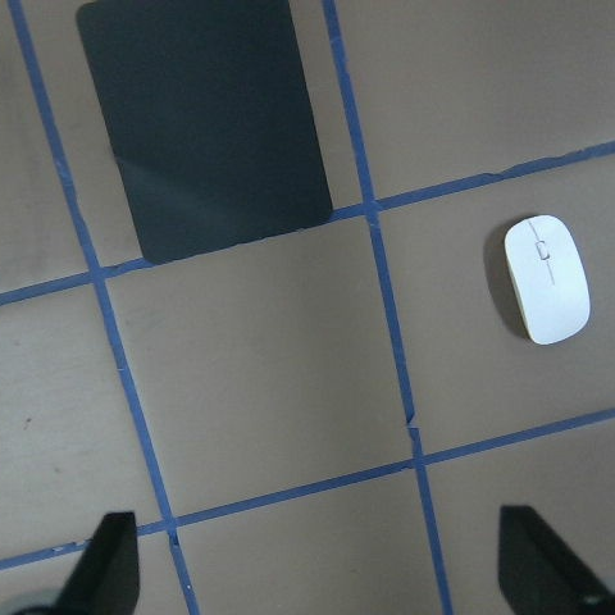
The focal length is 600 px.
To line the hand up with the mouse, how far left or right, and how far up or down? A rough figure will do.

right 218 millimetres, up 55 millimetres

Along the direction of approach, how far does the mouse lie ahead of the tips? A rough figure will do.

351 millimetres

